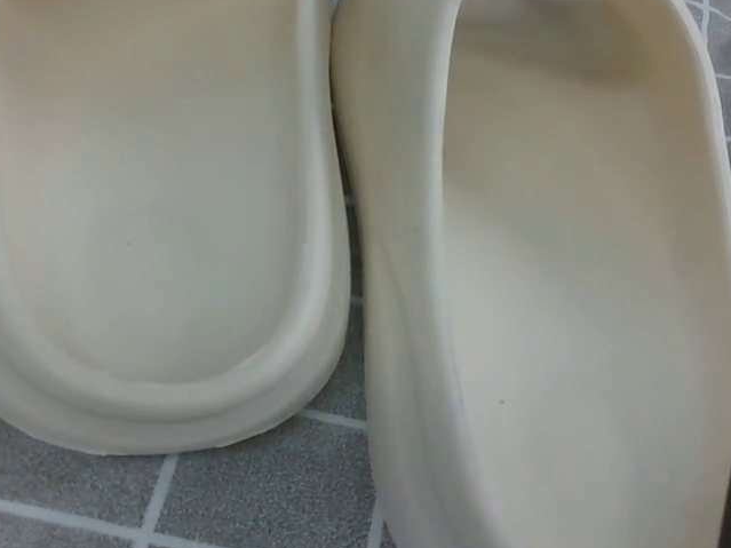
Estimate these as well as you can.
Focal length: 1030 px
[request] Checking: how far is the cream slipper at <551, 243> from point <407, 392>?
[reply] Roughly 3.0 inches.
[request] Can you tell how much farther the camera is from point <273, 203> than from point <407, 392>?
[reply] Point <273, 203> is 1.4 inches farther back.
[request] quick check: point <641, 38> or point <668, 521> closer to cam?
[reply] Point <668, 521> is closer.
